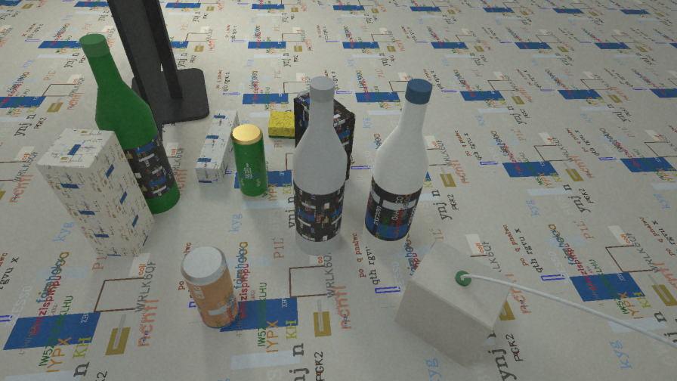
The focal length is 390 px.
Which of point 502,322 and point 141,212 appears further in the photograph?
point 141,212

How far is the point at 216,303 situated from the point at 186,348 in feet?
0.304

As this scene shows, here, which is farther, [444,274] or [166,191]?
[166,191]

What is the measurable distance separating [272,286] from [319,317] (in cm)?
8.9

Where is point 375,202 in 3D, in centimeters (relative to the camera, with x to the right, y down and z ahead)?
(5.6, 1.9, 57.9)

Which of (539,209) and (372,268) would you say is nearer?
(372,268)

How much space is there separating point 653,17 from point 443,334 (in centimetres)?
165.7

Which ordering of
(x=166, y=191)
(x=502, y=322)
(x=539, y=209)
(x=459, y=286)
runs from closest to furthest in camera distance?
1. (x=459, y=286)
2. (x=502, y=322)
3. (x=166, y=191)
4. (x=539, y=209)

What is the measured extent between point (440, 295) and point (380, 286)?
0.501 feet

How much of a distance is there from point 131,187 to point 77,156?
4.05 inches

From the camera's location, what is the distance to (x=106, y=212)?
542mm

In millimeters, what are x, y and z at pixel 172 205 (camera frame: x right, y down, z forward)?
(-298, 26, 694)

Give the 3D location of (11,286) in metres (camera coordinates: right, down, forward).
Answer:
(-0.486, 0.142, 0.576)

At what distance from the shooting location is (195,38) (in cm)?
114.3

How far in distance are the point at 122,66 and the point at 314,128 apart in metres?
0.791

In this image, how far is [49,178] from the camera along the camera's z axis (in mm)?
495

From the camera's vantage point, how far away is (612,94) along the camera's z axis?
1.058 meters

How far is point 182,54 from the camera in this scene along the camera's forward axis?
1.075 meters

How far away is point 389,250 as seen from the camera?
64.3 centimetres

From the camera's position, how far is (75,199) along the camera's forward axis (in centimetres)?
52.4

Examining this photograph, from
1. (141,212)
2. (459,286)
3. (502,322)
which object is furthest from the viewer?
(141,212)

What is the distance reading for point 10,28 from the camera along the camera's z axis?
44.05 inches

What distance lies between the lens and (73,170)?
0.483 meters
